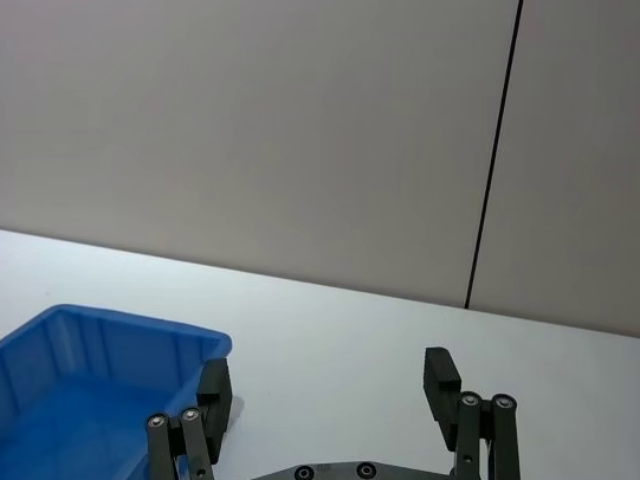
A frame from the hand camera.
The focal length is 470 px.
pixel (554,292) z-depth = 21 in
pixel (446,371) z-depth = 6 in
pixel (51,164) z-depth = 26 in
pixel (486,153) z-depth = 20 in
pixel (515,41) z-depth = 18 in
